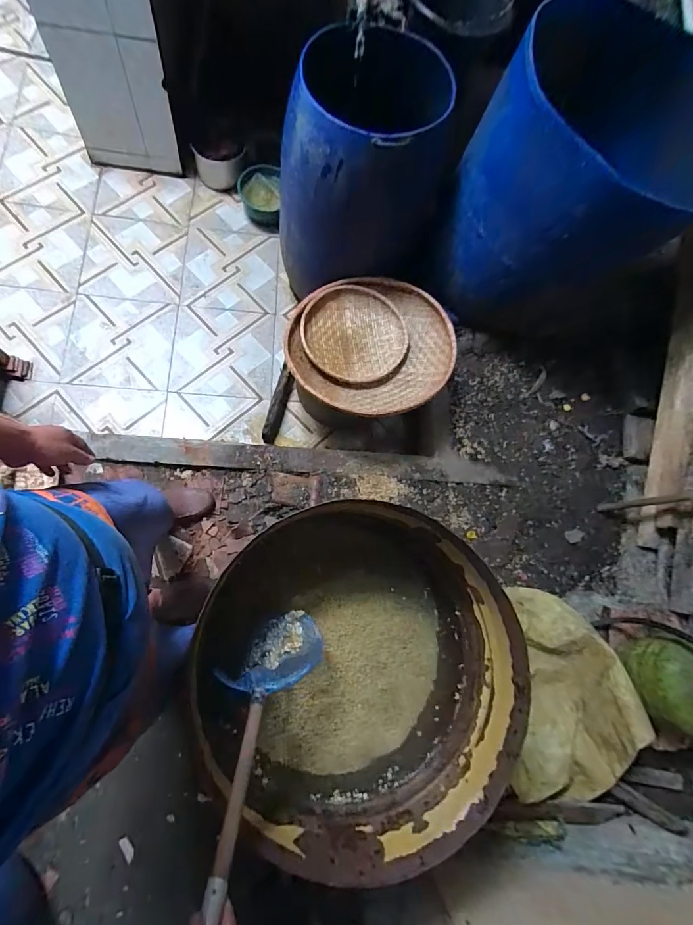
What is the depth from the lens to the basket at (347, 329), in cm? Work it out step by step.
Edge pixels: (298, 335), (409, 335)
Real size across the view ~ 38.3 cm
Size in the image = 409 - 298 = 111 px
Focal length ~ 400 px
Distance = focal length * real size / size in the image = 400 * 38.3 / 111 = 138.0 cm
